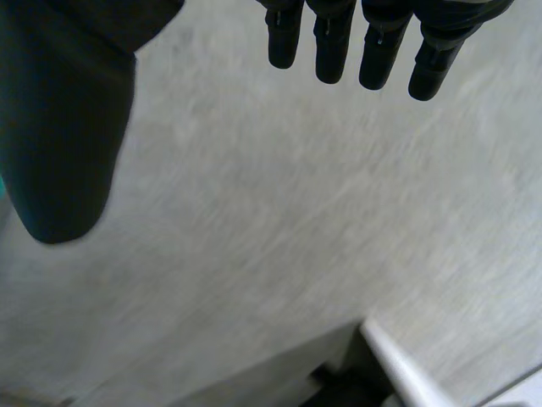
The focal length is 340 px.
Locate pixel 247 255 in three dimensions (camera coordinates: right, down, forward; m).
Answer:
(-0.050, 0.135, 0.824)

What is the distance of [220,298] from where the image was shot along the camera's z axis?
87.0 centimetres

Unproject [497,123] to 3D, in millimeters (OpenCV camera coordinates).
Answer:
(563, -190, 811)

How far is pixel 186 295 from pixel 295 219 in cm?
33.6

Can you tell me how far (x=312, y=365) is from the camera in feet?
3.630

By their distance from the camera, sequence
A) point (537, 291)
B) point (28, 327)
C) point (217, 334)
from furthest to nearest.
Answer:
1. point (537, 291)
2. point (217, 334)
3. point (28, 327)

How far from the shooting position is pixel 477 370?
1391 millimetres

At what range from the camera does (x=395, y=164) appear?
31.42 inches

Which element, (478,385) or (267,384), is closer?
(267,384)

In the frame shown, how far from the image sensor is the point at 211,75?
60.9 cm

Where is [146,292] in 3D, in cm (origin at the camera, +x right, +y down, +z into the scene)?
(-29.3, 22.3, 80.6)

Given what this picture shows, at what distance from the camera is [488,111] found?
31.03 inches

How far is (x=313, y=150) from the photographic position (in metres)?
0.730

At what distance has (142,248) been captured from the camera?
74.5 cm

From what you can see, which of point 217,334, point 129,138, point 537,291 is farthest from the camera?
point 537,291

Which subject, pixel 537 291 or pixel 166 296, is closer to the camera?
pixel 166 296

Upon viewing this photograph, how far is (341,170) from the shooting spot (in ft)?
2.523

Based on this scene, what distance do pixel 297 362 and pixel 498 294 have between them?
0.750 m

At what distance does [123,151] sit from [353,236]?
1.924ft

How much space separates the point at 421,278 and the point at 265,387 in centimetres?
61.2

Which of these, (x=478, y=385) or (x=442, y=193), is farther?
(x=478, y=385)

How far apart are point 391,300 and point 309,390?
445mm

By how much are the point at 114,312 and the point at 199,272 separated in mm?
228
